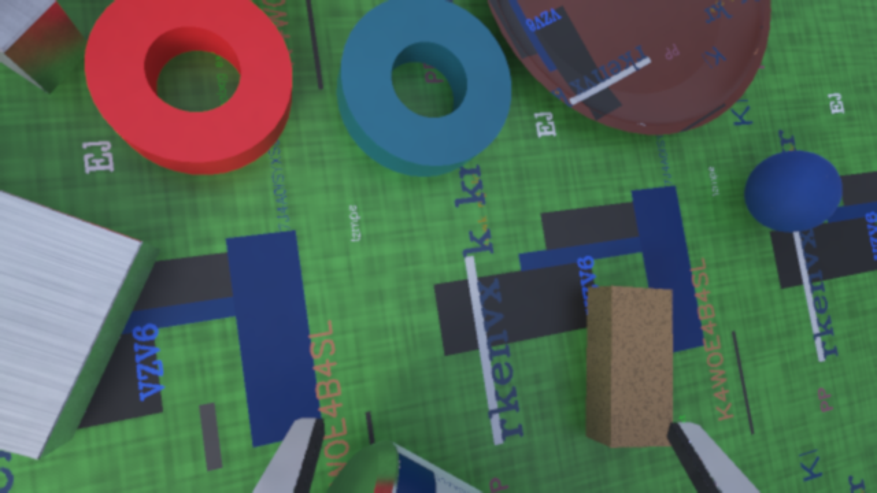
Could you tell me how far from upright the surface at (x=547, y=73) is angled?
64 degrees
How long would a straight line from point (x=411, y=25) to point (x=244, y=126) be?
8 centimetres
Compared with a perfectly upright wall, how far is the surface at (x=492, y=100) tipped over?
90 degrees
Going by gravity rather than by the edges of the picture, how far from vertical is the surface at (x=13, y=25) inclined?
89 degrees
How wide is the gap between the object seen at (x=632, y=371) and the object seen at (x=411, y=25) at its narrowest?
8 centimetres
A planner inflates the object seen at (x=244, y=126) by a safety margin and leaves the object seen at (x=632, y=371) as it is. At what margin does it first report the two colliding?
15 centimetres
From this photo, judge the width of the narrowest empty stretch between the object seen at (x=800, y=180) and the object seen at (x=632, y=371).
7 centimetres
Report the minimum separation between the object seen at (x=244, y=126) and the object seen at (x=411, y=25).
2 centimetres
